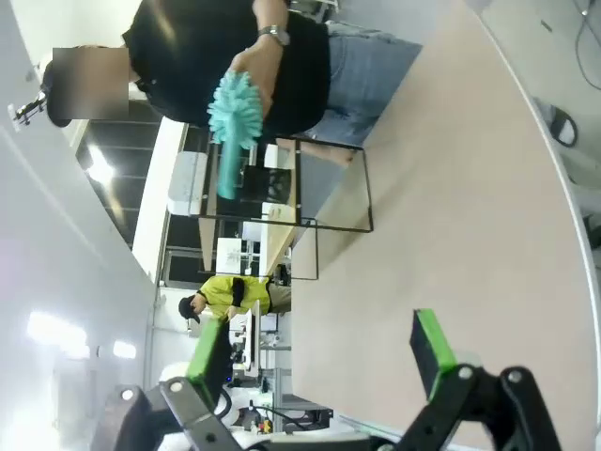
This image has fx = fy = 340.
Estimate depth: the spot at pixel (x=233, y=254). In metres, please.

5.461 m

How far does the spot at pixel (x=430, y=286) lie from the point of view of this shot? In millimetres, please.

431 mm

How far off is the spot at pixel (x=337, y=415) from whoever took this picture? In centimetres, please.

106.5 cm

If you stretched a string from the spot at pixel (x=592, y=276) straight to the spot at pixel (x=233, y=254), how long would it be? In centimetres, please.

543.9 cm

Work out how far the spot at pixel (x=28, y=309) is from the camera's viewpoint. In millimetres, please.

1897 mm

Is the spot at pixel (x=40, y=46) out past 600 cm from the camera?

No

